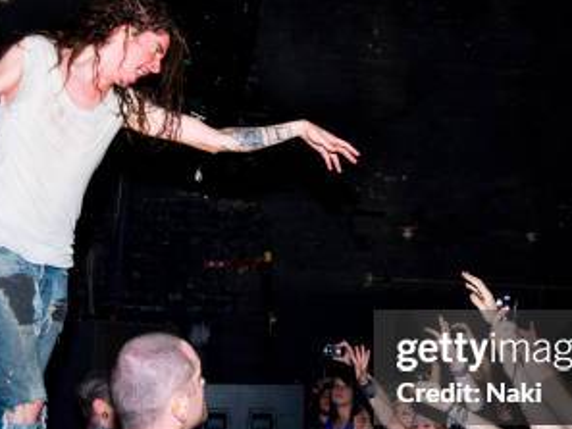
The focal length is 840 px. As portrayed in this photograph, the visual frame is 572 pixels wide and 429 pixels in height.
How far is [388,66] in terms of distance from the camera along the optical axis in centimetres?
696

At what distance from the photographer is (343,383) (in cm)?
601

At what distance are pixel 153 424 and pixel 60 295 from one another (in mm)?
506

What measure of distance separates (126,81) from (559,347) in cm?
530

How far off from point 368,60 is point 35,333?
512cm

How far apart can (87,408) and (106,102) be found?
164 centimetres

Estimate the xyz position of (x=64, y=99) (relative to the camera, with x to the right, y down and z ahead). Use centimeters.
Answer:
(-63, -33, 237)

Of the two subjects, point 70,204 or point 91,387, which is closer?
point 70,204

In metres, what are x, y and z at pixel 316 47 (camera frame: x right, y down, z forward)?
(0.25, -1.36, 6.86)

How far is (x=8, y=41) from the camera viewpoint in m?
6.09

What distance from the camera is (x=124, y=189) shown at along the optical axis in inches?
250

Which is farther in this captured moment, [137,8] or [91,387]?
[91,387]

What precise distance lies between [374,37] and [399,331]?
2414mm

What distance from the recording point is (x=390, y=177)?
684cm

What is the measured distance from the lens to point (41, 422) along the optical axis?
2.36 metres

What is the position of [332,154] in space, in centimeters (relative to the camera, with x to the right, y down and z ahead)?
(15, -20, 279)

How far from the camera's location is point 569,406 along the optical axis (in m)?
3.24

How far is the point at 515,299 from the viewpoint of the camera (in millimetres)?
6913

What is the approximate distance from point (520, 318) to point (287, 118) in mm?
2506

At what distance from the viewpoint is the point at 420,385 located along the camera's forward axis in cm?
525
